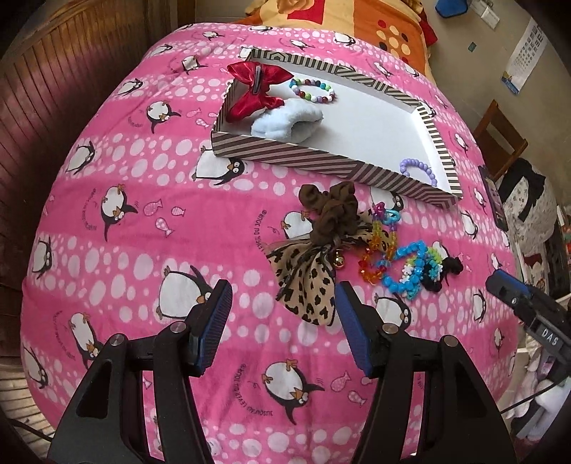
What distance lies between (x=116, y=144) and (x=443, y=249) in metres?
0.435

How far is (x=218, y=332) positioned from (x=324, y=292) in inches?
3.65

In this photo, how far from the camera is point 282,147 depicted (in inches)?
7.66

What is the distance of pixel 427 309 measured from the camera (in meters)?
0.199

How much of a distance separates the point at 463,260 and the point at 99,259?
0.440m

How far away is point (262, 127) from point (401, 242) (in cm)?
19.4

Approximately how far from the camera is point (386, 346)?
0.069 meters

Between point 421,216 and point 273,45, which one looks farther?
point 273,45

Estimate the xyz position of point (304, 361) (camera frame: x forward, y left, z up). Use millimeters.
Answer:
(161, -18, -106)

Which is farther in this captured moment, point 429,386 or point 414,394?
point 414,394

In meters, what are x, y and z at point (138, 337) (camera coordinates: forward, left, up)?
(0.140, 0.120, -0.086)

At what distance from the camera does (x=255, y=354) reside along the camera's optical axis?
0.512 feet

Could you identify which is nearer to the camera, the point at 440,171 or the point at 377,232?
the point at 377,232

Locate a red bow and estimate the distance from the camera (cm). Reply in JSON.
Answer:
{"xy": [255, 89], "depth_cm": 20.4}

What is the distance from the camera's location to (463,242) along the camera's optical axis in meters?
0.250

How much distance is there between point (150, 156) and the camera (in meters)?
0.200

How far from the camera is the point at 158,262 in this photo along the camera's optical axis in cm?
16.6

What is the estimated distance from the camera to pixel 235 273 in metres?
0.177
